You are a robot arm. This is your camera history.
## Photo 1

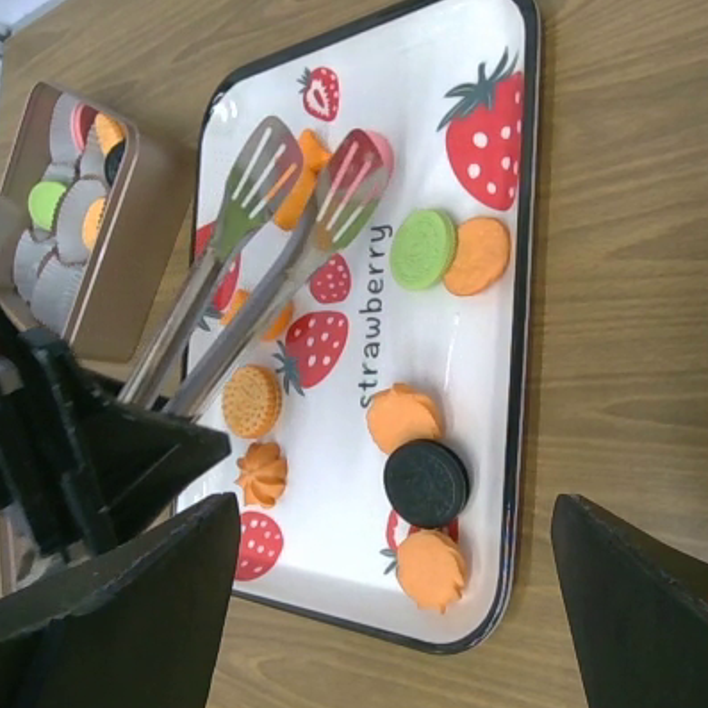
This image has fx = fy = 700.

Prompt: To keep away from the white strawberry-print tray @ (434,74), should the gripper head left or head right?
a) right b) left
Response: b

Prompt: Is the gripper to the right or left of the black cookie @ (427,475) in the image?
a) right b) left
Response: b

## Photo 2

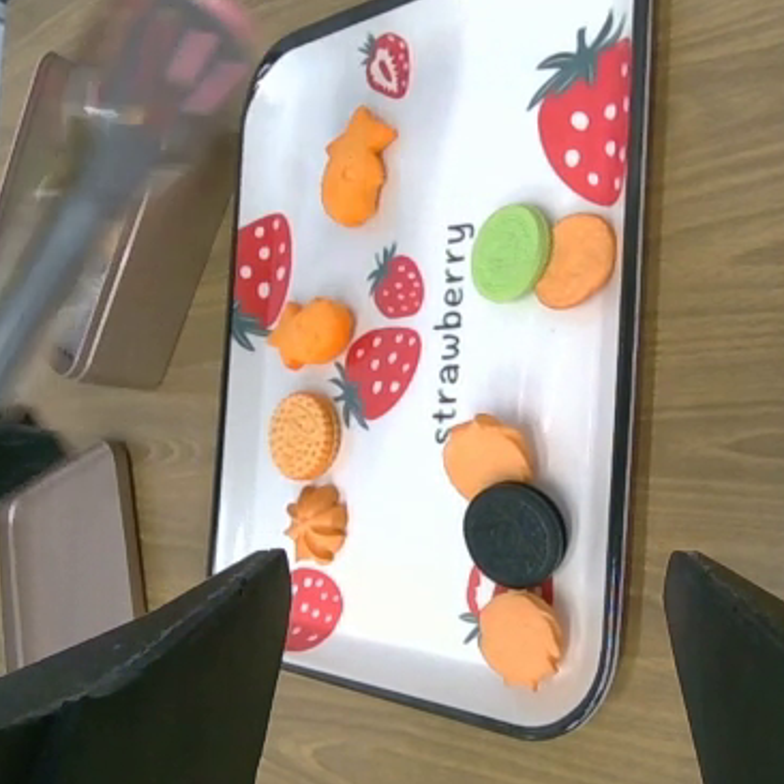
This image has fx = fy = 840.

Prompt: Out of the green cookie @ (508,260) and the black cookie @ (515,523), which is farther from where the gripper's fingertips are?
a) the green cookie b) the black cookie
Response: a

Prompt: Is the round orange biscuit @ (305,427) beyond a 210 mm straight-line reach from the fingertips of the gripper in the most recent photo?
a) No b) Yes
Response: b

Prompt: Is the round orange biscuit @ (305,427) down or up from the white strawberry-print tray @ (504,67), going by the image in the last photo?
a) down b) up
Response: a

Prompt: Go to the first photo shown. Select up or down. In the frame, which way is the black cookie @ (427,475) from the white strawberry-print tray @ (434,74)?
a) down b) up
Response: a

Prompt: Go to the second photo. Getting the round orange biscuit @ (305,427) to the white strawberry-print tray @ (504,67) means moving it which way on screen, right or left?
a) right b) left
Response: a

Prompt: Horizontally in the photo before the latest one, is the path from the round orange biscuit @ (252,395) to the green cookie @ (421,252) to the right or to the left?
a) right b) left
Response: a

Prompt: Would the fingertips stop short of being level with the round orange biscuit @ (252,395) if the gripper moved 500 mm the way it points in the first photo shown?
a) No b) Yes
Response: a

